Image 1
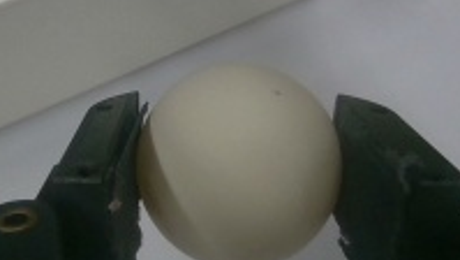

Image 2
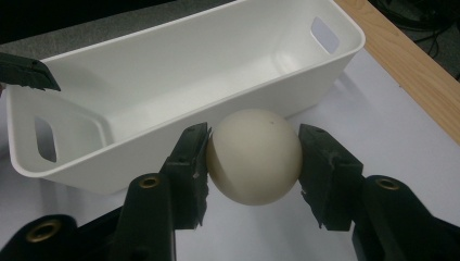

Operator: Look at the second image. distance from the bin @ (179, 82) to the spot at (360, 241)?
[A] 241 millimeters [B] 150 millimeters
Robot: A
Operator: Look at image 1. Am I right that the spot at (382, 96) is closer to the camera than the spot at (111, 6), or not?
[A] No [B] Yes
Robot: A
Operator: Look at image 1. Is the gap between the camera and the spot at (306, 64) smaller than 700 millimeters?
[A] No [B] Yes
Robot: B
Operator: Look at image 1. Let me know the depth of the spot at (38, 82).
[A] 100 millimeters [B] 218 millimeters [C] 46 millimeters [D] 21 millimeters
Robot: B
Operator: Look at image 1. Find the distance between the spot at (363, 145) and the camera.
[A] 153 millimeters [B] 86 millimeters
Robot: B
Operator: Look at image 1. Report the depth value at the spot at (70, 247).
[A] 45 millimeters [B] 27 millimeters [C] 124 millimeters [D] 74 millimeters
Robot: D
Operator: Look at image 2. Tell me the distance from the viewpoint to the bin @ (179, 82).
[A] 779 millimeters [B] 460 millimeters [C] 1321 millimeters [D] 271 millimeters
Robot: D
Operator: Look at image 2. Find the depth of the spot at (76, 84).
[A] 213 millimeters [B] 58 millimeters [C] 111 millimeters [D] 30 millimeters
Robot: A
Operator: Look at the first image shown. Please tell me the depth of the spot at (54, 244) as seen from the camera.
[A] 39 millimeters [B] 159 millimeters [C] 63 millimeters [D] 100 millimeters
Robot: C
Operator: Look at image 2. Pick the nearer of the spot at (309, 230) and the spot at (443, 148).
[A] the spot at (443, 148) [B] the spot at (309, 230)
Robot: B
